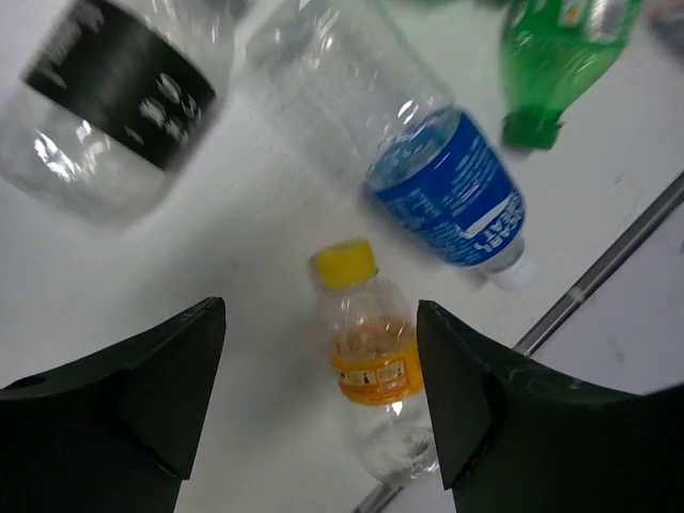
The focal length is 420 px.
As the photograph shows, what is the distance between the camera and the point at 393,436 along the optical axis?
309 millimetres

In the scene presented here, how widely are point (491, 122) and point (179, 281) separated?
220 millimetres

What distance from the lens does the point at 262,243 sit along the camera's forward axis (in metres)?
0.24

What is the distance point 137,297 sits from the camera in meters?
0.23

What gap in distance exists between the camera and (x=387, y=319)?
25.5 centimetres

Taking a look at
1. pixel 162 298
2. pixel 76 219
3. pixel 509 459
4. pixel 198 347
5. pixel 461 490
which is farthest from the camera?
pixel 162 298

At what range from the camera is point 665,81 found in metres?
0.32

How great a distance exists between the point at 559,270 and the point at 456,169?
0.579ft

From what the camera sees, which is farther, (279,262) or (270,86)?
(279,262)

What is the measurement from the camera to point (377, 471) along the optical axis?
0.31m

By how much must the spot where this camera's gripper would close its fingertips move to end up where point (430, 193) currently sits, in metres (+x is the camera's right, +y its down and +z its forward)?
(0.054, -0.050, 0.061)

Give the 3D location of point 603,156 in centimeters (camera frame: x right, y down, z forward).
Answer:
(20.5, -7.9, 31.5)

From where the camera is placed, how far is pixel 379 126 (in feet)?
0.82

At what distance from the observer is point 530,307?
12.81 inches

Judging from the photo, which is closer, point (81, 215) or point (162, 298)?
point (81, 215)

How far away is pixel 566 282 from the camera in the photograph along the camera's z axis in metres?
0.33

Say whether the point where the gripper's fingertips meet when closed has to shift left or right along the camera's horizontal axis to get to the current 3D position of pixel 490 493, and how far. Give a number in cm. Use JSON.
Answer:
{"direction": "right", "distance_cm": 3.5}

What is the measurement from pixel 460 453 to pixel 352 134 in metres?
0.19

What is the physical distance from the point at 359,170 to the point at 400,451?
0.689 ft

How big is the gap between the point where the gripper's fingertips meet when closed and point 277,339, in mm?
119

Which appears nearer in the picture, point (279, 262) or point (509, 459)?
point (509, 459)

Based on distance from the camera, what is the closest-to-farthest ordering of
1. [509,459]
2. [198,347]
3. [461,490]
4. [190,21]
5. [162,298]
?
[509,459] < [461,490] < [198,347] < [190,21] < [162,298]

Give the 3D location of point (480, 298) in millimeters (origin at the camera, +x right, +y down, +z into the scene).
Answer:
(107, 28, 307)

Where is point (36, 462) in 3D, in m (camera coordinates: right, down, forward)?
(-0.043, 0.029, 0.060)

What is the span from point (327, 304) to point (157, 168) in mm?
134

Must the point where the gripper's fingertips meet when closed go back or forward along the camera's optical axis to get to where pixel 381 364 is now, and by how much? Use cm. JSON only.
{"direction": "forward", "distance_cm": 8.1}

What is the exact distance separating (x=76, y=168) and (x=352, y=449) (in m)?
0.25
